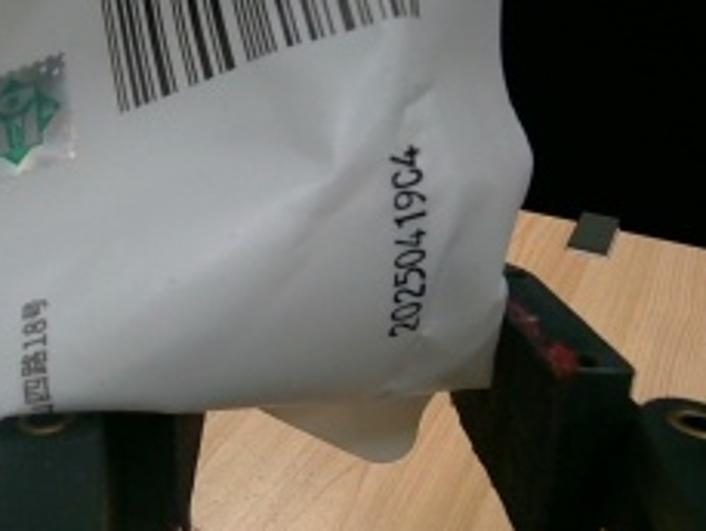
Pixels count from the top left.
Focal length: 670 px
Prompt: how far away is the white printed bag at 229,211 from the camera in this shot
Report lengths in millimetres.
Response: Roughly 57 mm.

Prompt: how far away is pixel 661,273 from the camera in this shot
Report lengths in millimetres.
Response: Roughly 353 mm.

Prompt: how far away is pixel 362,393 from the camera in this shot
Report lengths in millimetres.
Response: Roughly 67 mm.

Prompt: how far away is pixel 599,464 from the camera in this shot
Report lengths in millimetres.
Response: Roughly 73 mm.

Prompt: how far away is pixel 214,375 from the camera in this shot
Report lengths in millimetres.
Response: Roughly 59 mm.

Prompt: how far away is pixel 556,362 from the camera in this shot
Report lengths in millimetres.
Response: Roughly 70 mm.

